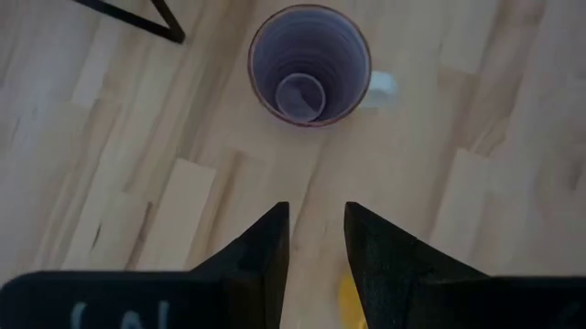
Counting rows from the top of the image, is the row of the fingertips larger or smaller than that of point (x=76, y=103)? larger
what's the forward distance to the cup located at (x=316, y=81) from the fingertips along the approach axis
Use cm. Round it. 22 cm
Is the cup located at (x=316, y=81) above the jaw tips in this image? yes
